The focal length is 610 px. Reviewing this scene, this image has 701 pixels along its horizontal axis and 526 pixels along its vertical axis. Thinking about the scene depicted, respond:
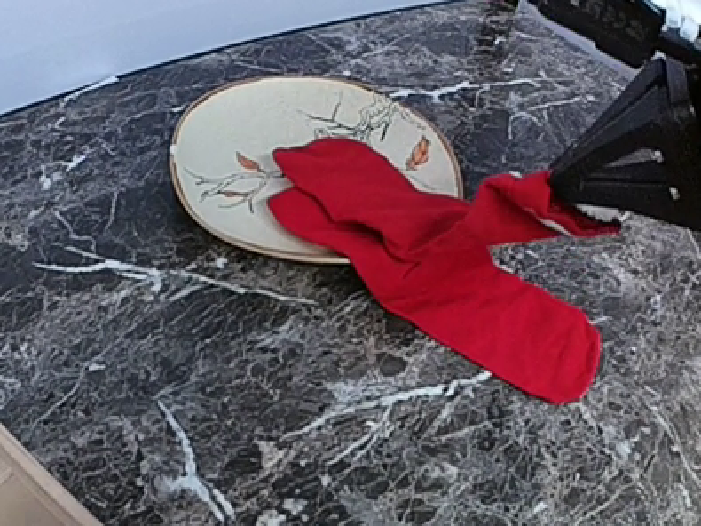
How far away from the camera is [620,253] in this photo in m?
0.431

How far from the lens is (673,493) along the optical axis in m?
0.302

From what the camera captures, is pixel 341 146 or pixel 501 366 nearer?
pixel 501 366

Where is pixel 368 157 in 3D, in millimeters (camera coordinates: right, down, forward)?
(13, -72, 415)

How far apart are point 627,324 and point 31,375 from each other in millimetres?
368

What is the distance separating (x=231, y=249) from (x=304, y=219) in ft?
0.160

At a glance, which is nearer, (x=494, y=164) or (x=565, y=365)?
(x=565, y=365)

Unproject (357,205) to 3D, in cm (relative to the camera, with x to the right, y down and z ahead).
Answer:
(0.4, -3.4, 36.1)

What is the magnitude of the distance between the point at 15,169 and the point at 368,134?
262mm

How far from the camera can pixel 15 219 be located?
35.2cm

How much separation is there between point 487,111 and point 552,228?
0.267m

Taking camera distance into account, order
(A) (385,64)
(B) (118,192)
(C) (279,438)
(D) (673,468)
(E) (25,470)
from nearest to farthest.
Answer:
(E) (25,470) → (C) (279,438) → (D) (673,468) → (B) (118,192) → (A) (385,64)

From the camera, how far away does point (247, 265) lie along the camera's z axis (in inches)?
14.18

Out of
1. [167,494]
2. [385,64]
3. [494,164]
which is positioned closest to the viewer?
[167,494]

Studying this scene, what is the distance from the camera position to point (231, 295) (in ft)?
1.123

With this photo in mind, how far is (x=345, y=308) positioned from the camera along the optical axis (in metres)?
0.352

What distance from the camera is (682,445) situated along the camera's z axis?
1.067ft

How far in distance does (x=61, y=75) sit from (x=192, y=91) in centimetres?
12.1

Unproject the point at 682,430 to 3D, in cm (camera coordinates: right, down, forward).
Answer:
(20.8, 10.1, 33.2)

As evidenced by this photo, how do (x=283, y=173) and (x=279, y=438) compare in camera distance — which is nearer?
(x=279, y=438)

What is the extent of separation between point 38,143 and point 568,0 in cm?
37.6

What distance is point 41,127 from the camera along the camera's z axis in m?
0.418

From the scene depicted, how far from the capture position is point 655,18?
183 mm
